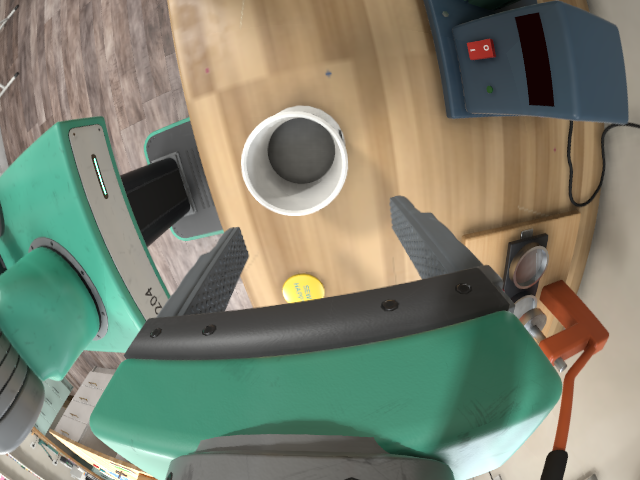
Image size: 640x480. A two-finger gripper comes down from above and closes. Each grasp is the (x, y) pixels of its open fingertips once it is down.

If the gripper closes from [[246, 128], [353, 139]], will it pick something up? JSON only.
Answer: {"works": true}

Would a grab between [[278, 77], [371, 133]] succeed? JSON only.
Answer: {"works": false, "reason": "slips"}

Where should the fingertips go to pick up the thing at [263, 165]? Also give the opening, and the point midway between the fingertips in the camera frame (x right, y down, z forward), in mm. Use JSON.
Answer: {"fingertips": [[264, 131], [337, 169]], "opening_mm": 90, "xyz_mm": [-20, -97, 287]}

